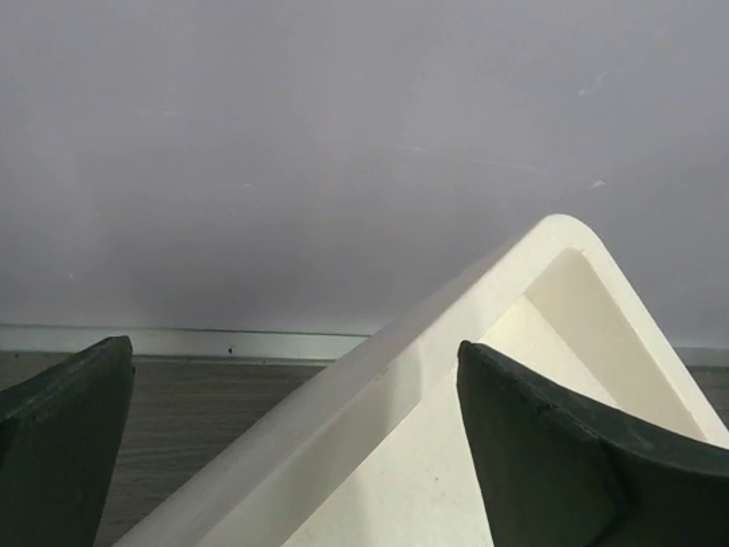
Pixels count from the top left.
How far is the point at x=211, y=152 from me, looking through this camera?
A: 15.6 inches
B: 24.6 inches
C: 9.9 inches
C: 9.9 inches

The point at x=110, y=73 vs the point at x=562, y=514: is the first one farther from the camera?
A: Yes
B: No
A: Yes

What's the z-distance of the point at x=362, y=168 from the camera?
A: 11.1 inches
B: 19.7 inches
A: 11.1 inches

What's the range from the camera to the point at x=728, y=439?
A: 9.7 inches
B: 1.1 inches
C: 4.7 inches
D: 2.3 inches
A: 9.7 inches

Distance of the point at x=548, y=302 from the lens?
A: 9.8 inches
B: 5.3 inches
A: 9.8 inches

